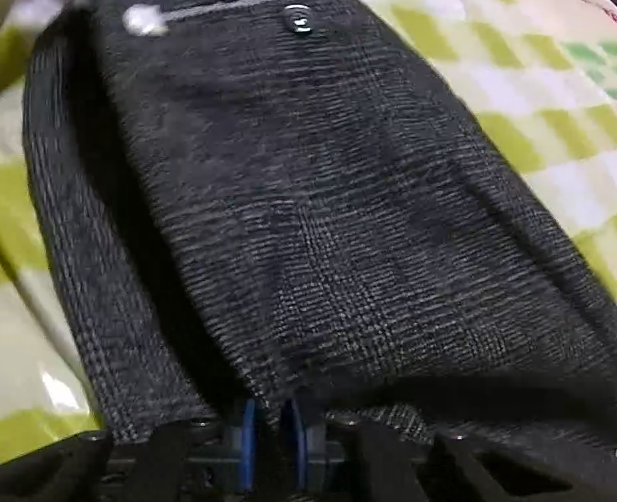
> Estimate the camera's range to the spot at (455, 60). Measure in cm. Leave out the unit.
37.0
> The spot at (221, 154) closer than 9 cm to the lens? Yes or no?
No
> What's the depth of the spot at (116, 0) in this frame? Measure in cm. Leave out the unit.
17.7
> depth from camera for the spot at (98, 155)
Measure in cm. Leave out the unit.
18.7
> Which sits closer to the camera, the spot at (280, 326) or the spot at (118, 315), in this frame?
spot at (280, 326)
> dist the spot at (93, 353) to the spot at (455, 60)? Measure in cm. Leave out the unit.
34.7
